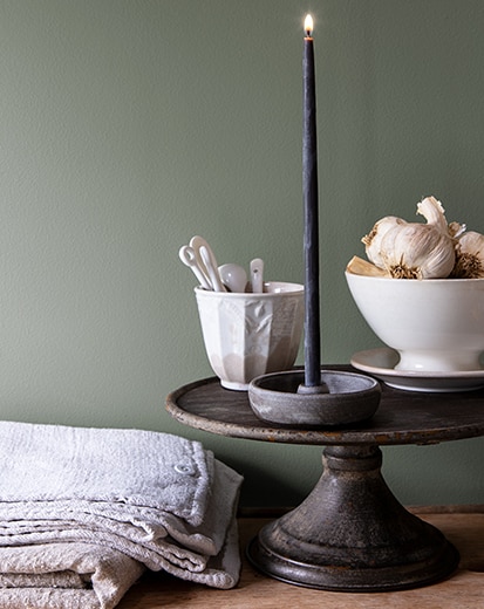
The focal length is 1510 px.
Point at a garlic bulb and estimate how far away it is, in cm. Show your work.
Location: (413, 244)
Edges: (366, 251), (452, 239)
Size in the image = √((452 − 366)² + (251 − 239)²) = 87 px
Real size ≈ 7.2 cm
Distance from the camera = focal length × real size / size in the image = 1510 × 7.2 / 87 = 125.0 cm
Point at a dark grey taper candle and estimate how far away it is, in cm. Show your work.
Location: (309, 212)
Edges: (309, 15), (313, 384)
Size in the image = √((313 − 309)² + (384 − 15)²) = 369 px
Real size ≈ 28.0 cm
Distance from the camera = focal length × real size / size in the image = 1510 × 28.0 / 369 = 114.6 cm
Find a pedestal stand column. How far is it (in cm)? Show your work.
Location: (353, 534)
Edges: (264, 527), (456, 551)
Size in the image = √((456 − 264)² + (551 − 527)²) = 193 px
Real size ≈ 15.7 cm
Distance from the camera = focal length × real size / size in the image = 1510 × 15.7 / 193 = 122.8 cm
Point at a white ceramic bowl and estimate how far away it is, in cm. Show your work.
Location: (251, 330)
Edges: (208, 356), (302, 301)
Size in the image = √((302 − 208)² + (356 − 301)²) = 109 px
Real size ≈ 9.3 cm
Distance from the camera = focal length × real size / size in the image = 1510 × 9.3 / 109 = 128.8 cm
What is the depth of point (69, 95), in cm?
142.8
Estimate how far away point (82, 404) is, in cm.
146.1
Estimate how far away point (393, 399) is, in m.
1.254
